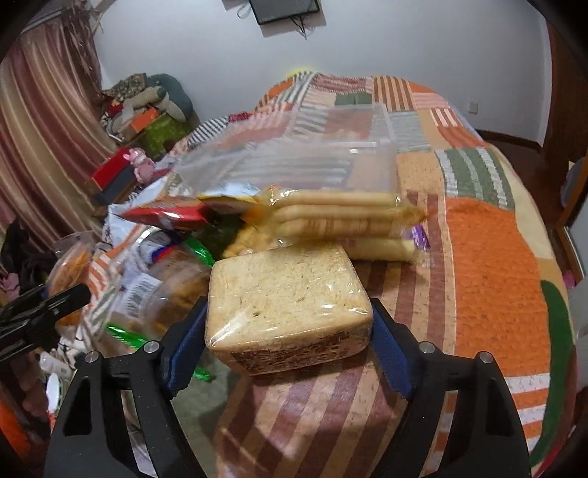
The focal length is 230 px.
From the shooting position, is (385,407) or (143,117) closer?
(385,407)

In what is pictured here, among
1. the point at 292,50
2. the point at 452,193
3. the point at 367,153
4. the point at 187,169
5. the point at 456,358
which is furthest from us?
the point at 292,50

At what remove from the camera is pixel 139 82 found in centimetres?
118.3

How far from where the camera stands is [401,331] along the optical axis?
0.262ft

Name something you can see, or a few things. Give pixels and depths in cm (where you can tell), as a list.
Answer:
- patchwork quilt (488, 257)
- clear plastic bin (312, 154)
- wrapped pale cake block (286, 298): 9.8 cm
- red bag (165, 214): 16.5 cm

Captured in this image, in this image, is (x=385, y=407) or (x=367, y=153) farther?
(x=367, y=153)

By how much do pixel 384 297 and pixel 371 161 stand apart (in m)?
0.109

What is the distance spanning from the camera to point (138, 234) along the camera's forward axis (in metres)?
0.316

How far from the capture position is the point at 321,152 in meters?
0.183

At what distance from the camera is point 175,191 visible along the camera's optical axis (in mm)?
350

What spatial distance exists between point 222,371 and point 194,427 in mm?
49

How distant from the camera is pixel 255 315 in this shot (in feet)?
0.312

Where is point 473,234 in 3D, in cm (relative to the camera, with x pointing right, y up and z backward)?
(17.1, 0.9, -15.8)

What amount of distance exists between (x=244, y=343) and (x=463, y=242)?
189 mm

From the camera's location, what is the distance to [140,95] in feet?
3.871

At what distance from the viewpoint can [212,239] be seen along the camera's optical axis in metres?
0.191

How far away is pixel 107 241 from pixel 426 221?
0.960m

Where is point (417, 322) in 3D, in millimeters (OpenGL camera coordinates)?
(83, -50, -123)
